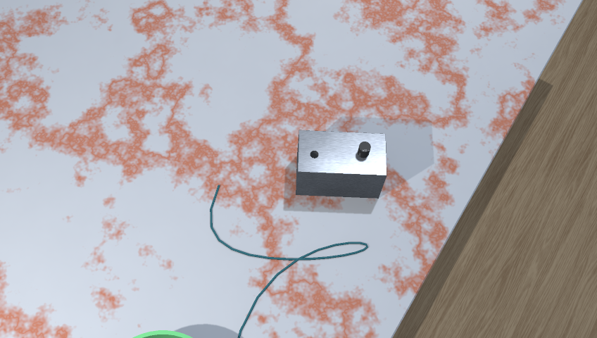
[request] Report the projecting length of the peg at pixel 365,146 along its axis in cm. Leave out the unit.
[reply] 1.8
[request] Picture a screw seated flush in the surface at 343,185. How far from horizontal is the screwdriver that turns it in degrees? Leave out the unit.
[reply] 0
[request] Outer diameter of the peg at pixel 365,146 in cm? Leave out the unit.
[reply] 1.6
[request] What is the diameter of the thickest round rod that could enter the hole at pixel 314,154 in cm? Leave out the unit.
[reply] 1.2
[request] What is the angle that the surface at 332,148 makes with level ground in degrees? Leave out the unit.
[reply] 0
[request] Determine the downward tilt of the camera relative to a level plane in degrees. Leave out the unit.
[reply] 65
